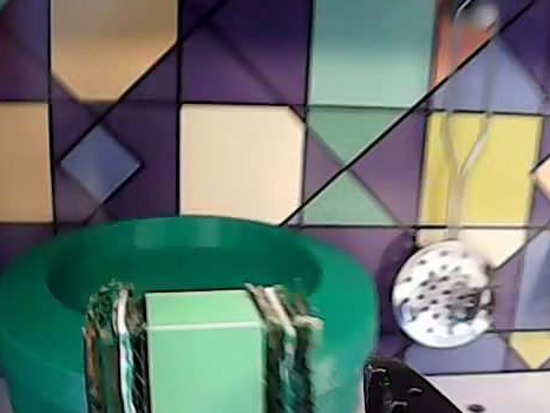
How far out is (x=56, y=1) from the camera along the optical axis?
0.320 meters

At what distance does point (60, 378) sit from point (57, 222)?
0.619ft

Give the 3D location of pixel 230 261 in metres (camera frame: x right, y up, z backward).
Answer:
(-0.015, -0.018, -0.258)

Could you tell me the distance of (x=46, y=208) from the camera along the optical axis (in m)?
0.349

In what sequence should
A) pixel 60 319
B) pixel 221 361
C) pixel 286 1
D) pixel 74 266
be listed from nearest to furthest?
pixel 221 361 < pixel 60 319 < pixel 74 266 < pixel 286 1

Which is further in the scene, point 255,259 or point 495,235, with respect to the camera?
point 495,235

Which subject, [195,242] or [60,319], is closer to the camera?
[60,319]

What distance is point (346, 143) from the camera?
353 mm

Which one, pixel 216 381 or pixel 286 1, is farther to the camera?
pixel 286 1

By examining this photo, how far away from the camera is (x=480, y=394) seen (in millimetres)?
383

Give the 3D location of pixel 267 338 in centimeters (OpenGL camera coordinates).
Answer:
(-0.1, -2.4, -13.8)

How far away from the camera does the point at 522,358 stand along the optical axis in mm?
401

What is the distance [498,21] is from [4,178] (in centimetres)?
23.2

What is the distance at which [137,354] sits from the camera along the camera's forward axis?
13.6 centimetres

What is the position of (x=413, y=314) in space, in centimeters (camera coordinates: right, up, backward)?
(6.7, -5.2, -37.1)

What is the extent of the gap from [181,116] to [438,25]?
12.0cm

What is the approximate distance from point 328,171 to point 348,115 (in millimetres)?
28

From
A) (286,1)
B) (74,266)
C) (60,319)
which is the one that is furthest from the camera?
(286,1)

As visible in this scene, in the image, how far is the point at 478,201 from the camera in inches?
14.50

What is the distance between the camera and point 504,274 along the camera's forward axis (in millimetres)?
383

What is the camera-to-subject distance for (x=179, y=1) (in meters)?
0.325

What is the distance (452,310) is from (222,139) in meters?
0.136

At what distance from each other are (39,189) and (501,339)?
9.51 inches
